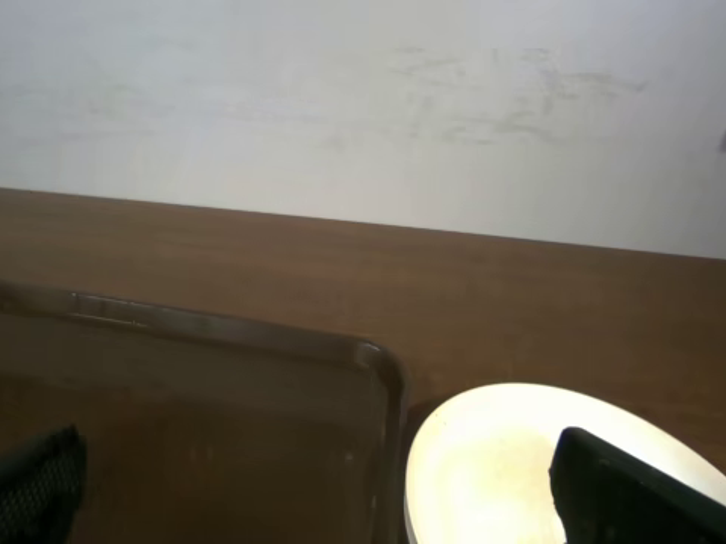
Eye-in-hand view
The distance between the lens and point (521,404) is 13 in.
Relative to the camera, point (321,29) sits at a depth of 21 in.
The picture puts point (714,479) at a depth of 11 in.
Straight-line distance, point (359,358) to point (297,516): 6 in.
